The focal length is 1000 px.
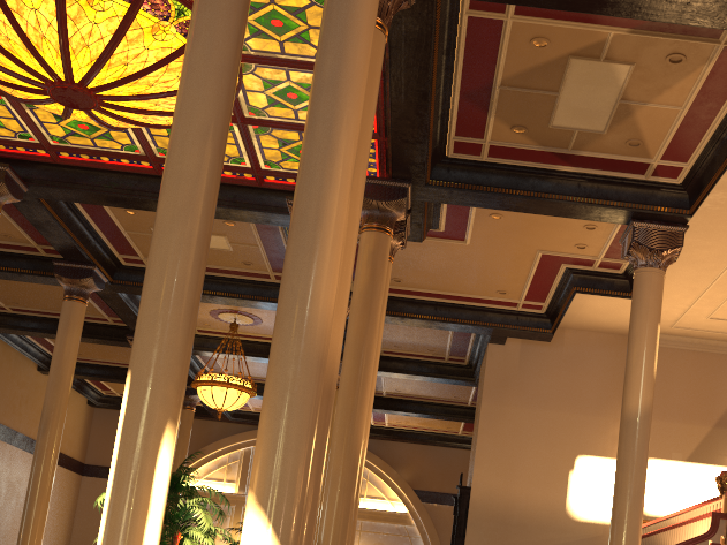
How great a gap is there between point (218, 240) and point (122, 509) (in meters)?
9.42

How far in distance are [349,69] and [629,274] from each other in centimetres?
825

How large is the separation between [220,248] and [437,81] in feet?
21.0

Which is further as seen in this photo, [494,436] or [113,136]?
[494,436]

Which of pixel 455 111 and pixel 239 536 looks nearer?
pixel 455 111

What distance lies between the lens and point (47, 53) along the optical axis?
9486mm

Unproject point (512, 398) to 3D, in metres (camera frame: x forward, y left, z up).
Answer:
(16.73, -2.54, -2.10)

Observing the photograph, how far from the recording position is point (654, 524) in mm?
14032

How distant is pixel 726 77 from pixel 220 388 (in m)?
11.0

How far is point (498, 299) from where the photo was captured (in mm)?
15712

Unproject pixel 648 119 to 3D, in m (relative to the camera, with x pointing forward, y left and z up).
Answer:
(10.06, -2.77, 1.48)

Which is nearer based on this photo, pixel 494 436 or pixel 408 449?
pixel 494 436

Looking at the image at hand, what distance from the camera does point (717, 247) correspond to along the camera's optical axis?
1299cm

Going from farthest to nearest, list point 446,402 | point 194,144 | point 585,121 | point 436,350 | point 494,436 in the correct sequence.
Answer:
point 446,402, point 436,350, point 494,436, point 585,121, point 194,144

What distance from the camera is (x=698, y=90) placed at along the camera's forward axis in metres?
9.43

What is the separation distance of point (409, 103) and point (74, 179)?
17.0 feet

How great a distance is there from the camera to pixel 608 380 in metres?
16.8

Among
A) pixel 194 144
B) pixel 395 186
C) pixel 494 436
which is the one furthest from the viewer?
pixel 494 436

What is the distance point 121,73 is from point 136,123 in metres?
1.00

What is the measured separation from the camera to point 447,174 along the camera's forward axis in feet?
37.7

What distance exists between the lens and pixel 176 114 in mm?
6605

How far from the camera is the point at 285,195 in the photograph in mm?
12869

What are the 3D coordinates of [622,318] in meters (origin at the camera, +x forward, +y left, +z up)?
(16.19, -4.23, -0.73)
